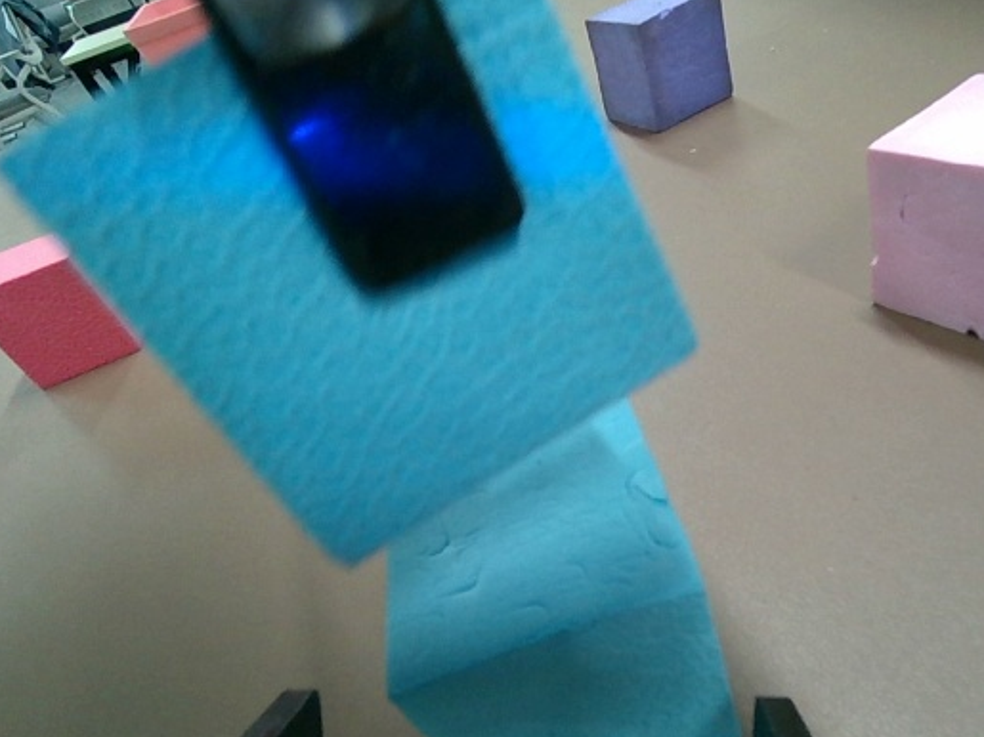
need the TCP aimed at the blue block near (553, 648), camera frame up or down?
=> up
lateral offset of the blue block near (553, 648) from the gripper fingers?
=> right 0.003 m
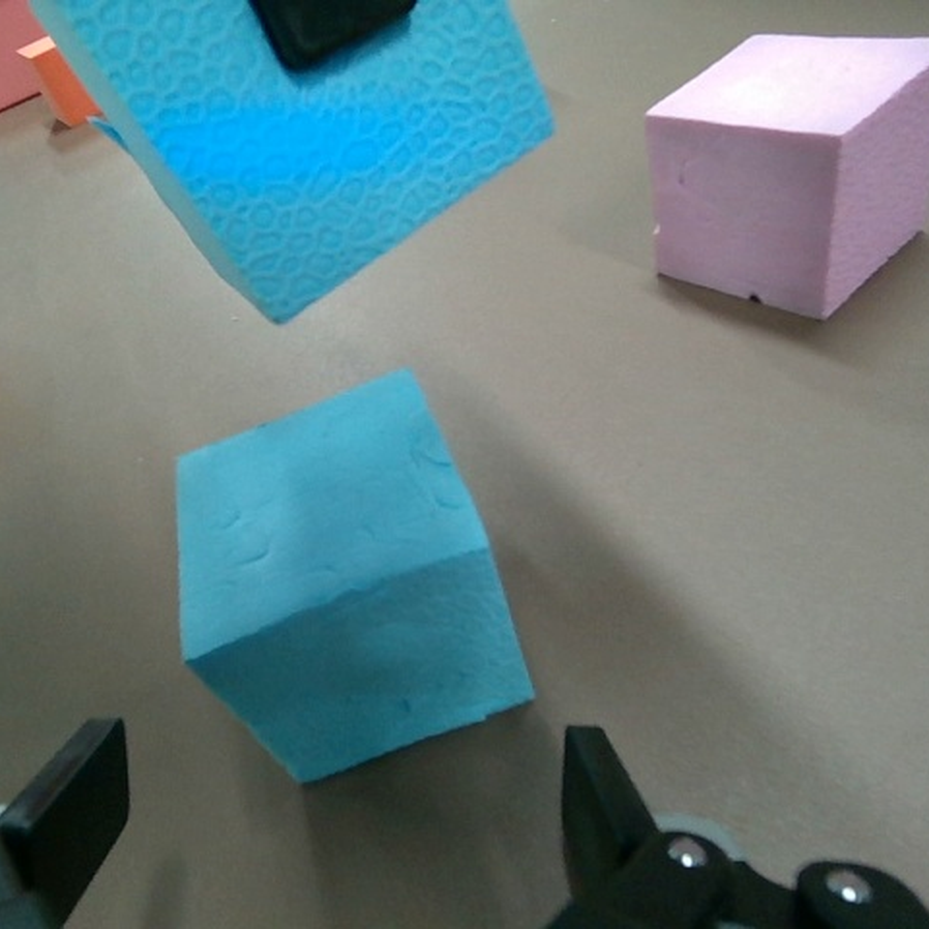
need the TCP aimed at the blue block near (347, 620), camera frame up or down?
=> up
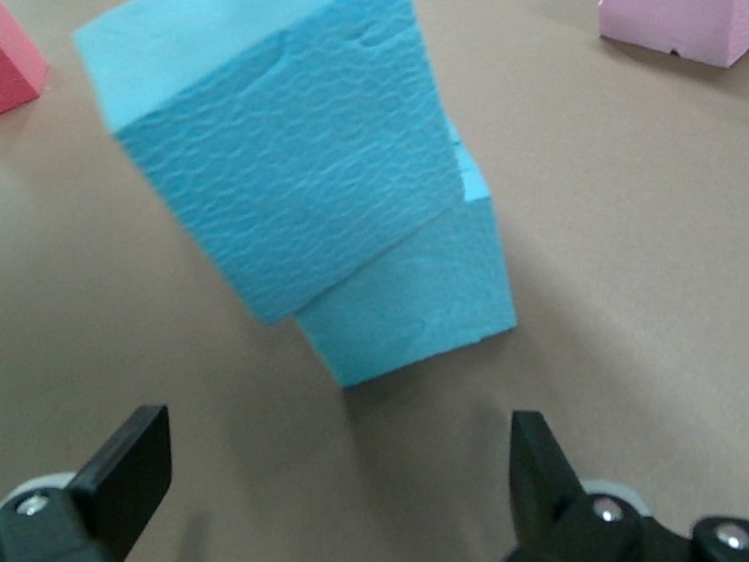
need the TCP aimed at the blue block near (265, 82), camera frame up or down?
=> up
